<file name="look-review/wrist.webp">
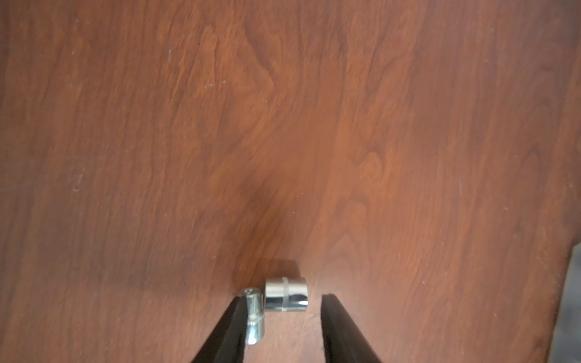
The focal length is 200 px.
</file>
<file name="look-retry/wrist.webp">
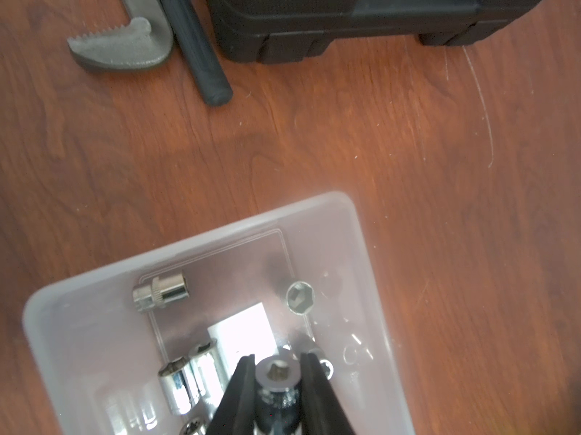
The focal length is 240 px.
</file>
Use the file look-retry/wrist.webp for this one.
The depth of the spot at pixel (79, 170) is 129mm.
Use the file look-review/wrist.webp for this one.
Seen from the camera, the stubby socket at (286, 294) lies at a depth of 113mm.
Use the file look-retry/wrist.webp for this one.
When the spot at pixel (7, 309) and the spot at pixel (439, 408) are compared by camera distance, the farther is the spot at pixel (439, 408).
